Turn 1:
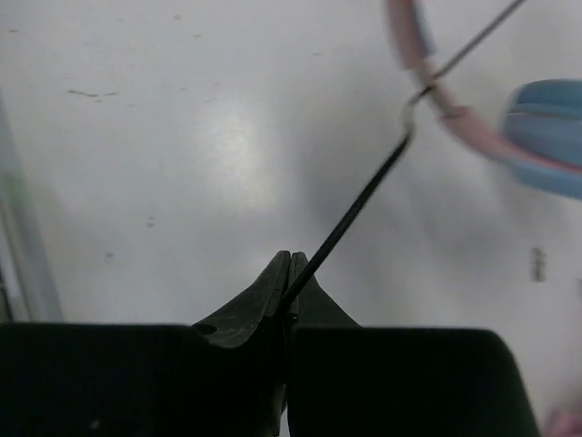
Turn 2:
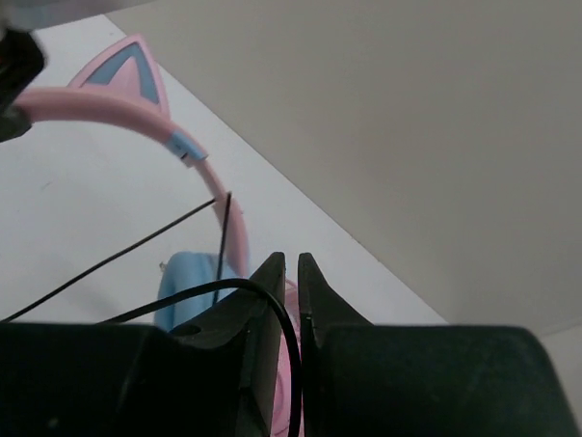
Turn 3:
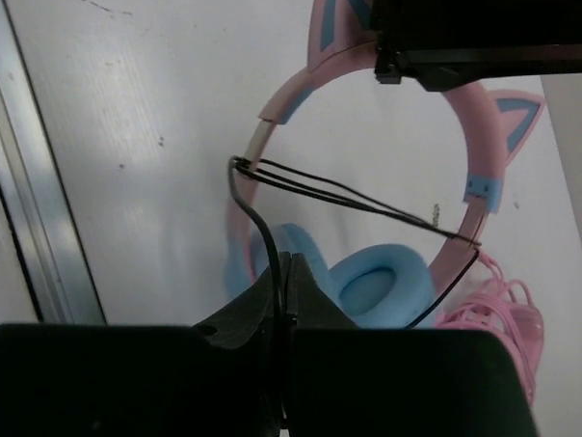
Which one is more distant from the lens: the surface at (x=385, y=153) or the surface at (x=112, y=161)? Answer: The surface at (x=385, y=153).
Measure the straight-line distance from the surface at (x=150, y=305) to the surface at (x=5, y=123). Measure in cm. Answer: 18.1 centimetres.
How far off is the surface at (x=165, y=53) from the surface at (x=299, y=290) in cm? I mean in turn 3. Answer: 32.3 centimetres.
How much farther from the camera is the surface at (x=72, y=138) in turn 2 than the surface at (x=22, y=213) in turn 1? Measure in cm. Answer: 19.8 centimetres.
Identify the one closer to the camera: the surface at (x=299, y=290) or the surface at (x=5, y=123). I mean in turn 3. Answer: The surface at (x=299, y=290).
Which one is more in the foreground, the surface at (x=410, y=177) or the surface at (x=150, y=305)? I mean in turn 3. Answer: The surface at (x=150, y=305).
